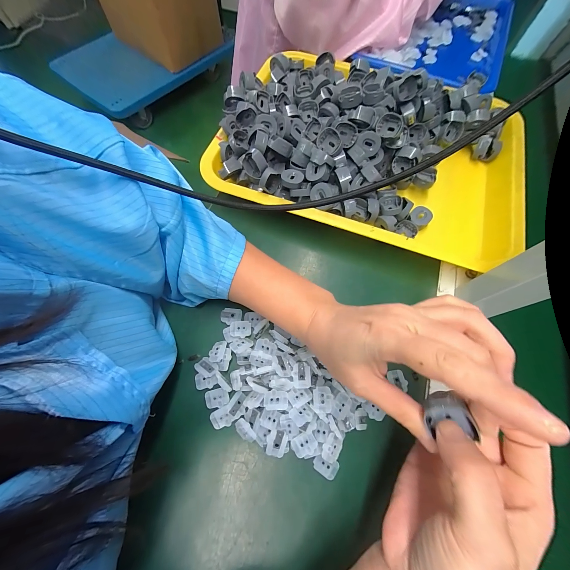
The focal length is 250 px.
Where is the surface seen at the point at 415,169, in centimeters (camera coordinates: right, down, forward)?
(9.1, -8.0, 17.2)

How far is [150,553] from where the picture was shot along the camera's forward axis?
0.19m

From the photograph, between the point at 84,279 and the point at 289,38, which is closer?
the point at 84,279

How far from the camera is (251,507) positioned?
0.21 m

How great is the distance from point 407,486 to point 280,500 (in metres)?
0.11

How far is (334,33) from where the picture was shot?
392 mm

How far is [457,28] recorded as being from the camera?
47.5 cm

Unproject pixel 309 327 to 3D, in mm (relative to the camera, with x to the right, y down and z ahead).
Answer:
(20, 34, 196)

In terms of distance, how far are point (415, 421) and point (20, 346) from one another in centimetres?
24.0

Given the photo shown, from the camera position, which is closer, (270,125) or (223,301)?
(223,301)

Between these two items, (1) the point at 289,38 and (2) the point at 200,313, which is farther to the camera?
(1) the point at 289,38

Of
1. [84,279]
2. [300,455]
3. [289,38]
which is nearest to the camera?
[84,279]

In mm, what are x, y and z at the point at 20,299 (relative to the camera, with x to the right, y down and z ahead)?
(-145, 8, 135)

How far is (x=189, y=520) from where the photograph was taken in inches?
7.81

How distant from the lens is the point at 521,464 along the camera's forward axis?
13.9cm

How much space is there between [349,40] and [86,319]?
0.54 m

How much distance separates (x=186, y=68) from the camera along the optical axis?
1491 mm

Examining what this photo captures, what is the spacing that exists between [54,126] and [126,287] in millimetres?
115

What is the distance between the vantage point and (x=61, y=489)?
0.453 ft

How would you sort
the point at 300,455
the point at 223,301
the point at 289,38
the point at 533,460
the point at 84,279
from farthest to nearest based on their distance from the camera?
the point at 289,38
the point at 223,301
the point at 300,455
the point at 84,279
the point at 533,460

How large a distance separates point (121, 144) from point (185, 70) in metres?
1.88

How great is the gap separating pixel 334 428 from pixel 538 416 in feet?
0.50

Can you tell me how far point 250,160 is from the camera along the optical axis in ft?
0.92
